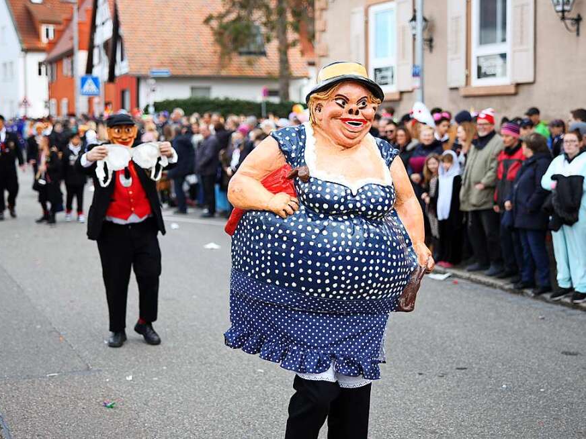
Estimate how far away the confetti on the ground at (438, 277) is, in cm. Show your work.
Endpoints: (427, 277), (450, 276)
Physical span: about 27.0 cm
Span in pixels = sqrt((450 - 427)^2 + (277 - 276)^2) = 23 px
Focal length: about 890 px
Distance from the camera = focal length * physical span / span in pixels = 890 * 27.0 / 23 = 1044.8 cm
